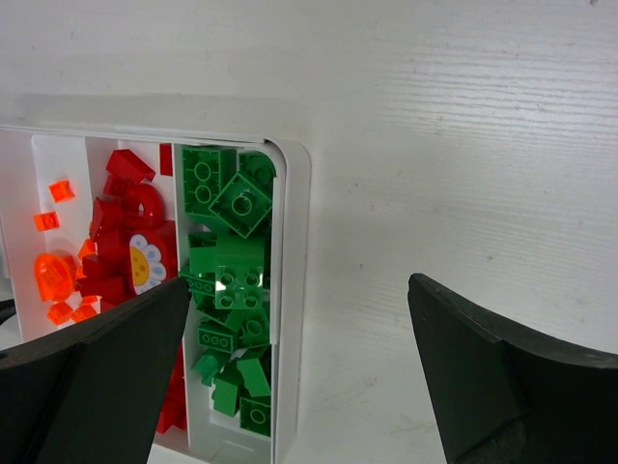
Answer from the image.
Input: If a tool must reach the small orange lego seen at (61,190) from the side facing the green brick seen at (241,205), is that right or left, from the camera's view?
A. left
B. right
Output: B. right
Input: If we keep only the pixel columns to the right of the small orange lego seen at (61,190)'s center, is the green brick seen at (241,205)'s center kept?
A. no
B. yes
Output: B. yes
